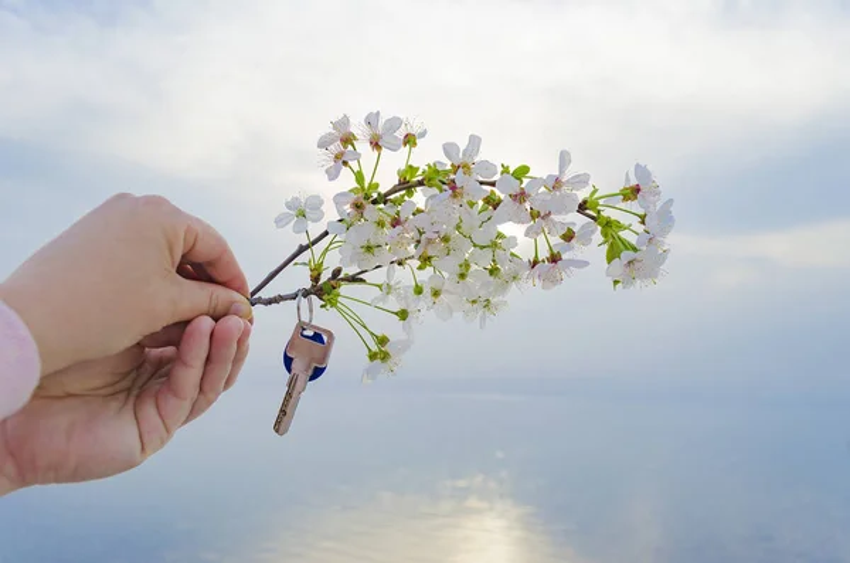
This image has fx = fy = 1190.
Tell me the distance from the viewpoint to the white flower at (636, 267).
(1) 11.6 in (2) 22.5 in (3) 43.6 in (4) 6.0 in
2
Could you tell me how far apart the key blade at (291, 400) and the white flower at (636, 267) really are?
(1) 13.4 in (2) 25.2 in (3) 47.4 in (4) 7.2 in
4
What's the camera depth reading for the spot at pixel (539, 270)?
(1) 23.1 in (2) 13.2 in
1
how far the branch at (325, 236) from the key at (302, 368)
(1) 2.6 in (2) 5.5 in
1
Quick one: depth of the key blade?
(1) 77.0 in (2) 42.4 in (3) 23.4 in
3
